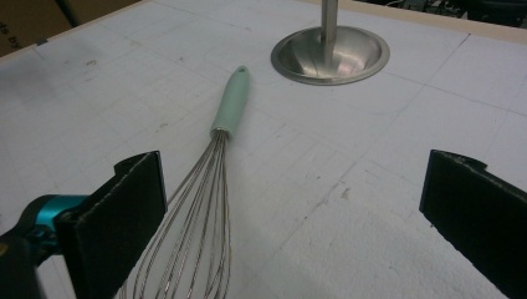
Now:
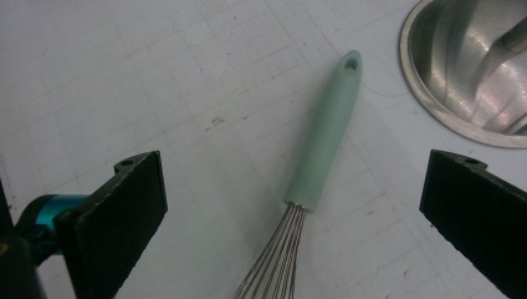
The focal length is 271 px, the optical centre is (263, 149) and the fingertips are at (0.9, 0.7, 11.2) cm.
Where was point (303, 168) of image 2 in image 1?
[219, 115]
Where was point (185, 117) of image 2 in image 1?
[140, 130]
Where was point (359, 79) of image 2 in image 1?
[249, 76]
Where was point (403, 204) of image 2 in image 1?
[299, 125]
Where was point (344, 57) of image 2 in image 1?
[237, 69]
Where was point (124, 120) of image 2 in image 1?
[95, 145]
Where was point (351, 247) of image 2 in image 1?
[271, 156]
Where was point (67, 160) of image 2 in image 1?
[49, 177]
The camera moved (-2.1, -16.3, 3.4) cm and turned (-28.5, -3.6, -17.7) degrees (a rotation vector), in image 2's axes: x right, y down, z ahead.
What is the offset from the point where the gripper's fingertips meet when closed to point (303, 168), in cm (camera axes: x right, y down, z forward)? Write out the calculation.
In image 1: (219, 115)
Lens distortion: small
Corrected for the turn = (219, 115) rotated by (28.5, 3.6, 17.7) degrees = (268, -55)
Disparity in y = -55 - 168 = -223 px
Pixels from centre = -55 - 149 = -204 px
Depth = (focal length · move down - pixels from centre · move ahead) / disparity = (271 · (-16.3) - (-204) · 3.4) / (-223) = (-4417.3 - (-693.6)) / (-223) = -3723.7 / (-223) = 16.7 cm
Right of the camera = (x - centre x) · depth / focal length = (303 - 263) · 16.7 / 271 = 2.5 cm
Down from the camera = (y - centre y) · depth / focal length = (168 - 149) · 16.7 / 271 = 1.2 cm
From the fingertips = (right, down, depth) - fingertips = (2.5, 1.2, 16.7) - (0.9, 0.7, 11.2) = (1.6, 0.5, 5.5) cm
Between the fingers? no
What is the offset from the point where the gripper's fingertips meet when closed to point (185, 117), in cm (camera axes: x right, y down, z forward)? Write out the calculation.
In image 1: (140, 130)
Lens distortion: small
Corrected for the turn = (140, 130) rotated by (28.5, 3.6, 17.7) degrees = (173, -64)
Disparity in y = -64 - 117 = -181 px
Pixels from centre = -64 - 149 = -213 px
Depth = (focal length · move down - pixels from centre · move ahead) / disparity = (271 · (-16.3) - (-213) · 3.4) / (-181) = (-4417.3 - (-724.2)) / (-181) = -3693.1 / (-181) = 20.4 cm
Right of the camera = (x - centre x) · depth / focal length = (185 - 263) · 20.4 / 271 = -5.9 cm
Down from the camera = (y - centre y) · depth / focal length = (117 - 149) · 20.4 / 271 = -2.4 cm
From the fingertips = (right, down, depth) - fingertips = (-5.9, -2.4, 20.4) - (0.9, 0.7, 11.2) = (-6.8, -3.1, 9.2) cm
Between the fingers? no
